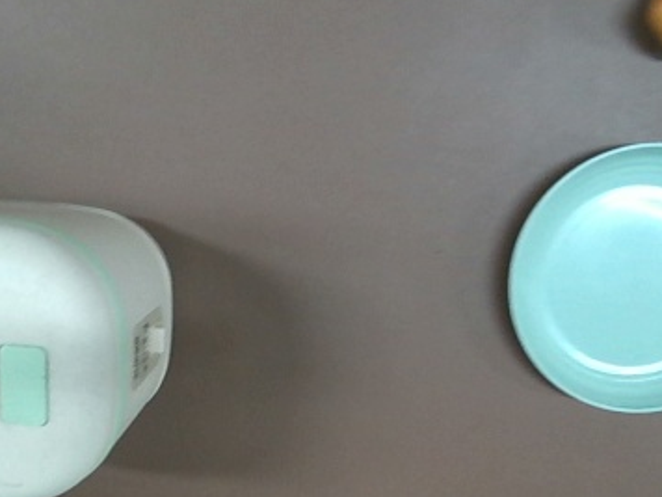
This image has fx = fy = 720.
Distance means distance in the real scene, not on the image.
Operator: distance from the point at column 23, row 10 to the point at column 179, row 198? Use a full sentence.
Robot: The Euclidean distance from the point at column 23, row 10 to the point at column 179, row 198 measures 6.7 in.
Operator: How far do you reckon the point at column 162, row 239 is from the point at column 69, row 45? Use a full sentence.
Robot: The Euclidean distance from the point at column 162, row 239 to the point at column 69, row 45 measures 6.0 in.
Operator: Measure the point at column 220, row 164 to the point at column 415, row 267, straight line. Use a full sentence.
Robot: The Euclidean distance from the point at column 220, row 164 to the point at column 415, row 267 measures 6.4 in.
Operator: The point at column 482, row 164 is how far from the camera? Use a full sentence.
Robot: The estimated depth of the point at column 482, row 164 from the camera is 20.7 in.
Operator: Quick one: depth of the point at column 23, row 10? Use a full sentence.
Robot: Measured from the camera, the point at column 23, row 10 is 21.0 in away.
